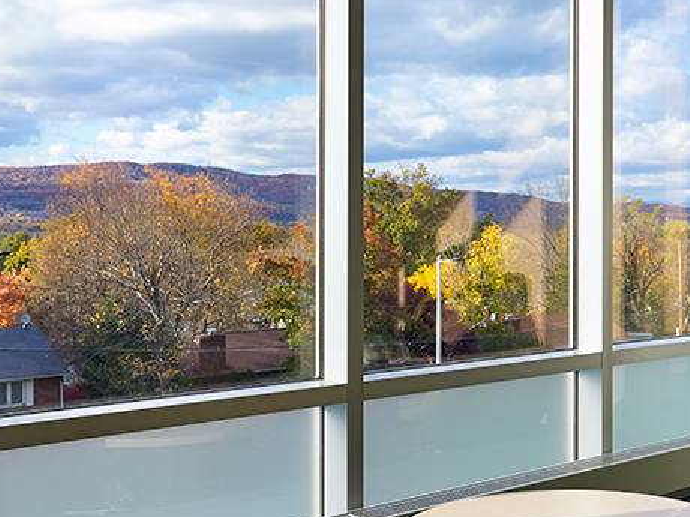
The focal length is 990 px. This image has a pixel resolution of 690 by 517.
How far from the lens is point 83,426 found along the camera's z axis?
3144 mm

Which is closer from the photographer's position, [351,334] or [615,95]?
[351,334]

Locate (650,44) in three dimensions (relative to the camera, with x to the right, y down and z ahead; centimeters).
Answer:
(147, -104, 467)

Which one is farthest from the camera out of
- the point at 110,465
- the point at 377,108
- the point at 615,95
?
the point at 615,95

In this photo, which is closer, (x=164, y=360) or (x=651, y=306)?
(x=164, y=360)

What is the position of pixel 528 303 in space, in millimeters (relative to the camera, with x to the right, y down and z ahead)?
(809, 198, 4306)

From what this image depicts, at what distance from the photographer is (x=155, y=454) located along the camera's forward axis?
3.33 m

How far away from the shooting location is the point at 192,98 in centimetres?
342

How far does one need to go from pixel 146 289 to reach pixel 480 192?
58.3 inches

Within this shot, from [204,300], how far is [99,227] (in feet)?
1.38

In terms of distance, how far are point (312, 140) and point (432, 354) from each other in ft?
3.21

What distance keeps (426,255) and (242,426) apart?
40.3 inches

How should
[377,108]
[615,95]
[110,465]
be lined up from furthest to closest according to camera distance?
[615,95] > [377,108] > [110,465]

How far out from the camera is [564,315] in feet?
14.6

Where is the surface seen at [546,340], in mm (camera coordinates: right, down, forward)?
(904, 370, 4368)

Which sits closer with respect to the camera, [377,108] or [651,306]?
[377,108]

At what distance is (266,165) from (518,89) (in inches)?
49.6

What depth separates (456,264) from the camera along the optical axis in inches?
160

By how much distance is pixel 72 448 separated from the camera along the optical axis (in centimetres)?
319

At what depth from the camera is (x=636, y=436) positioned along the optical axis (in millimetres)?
4606

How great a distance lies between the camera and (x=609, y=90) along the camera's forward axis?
4348mm

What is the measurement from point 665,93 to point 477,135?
1232 millimetres

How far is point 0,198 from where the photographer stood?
3.13 meters
